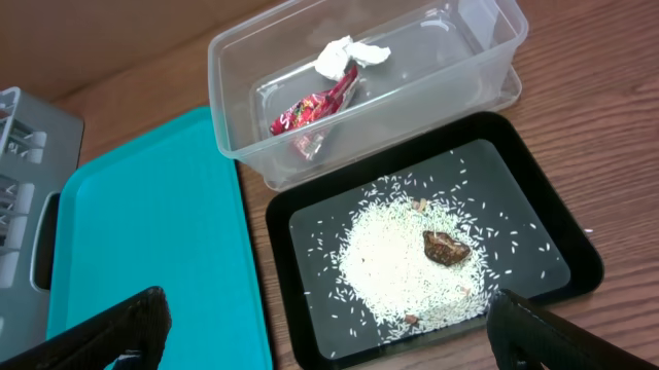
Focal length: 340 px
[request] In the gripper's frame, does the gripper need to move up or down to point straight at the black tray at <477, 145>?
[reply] To aim directly at the black tray at <477, 145>, the end effector must shift, in its own frame, down.
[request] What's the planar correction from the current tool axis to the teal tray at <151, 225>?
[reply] The in-plane displacement from the gripper axis to the teal tray at <151, 225> amounts to 247 millimeters left and 175 millimeters down.
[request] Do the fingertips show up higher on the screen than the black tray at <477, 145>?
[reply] No.
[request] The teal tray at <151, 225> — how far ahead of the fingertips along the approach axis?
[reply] Ignoring sideways offset, the teal tray at <151, 225> is ahead of the fingertips along the gripper's axis by 325 millimeters.
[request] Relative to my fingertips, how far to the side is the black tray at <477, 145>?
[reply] Centering the tool tip on the black tray at <477, 145> calls for a sideways translation of 164 millimeters right.
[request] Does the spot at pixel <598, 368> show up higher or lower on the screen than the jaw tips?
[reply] In the 2D image, the spot at pixel <598, 368> appears lower than the jaw tips.
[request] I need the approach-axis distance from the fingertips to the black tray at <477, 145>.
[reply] Projected onto the approach axis, the distance from the fingertips to the black tray at <477, 145> comes to 282 millimeters.
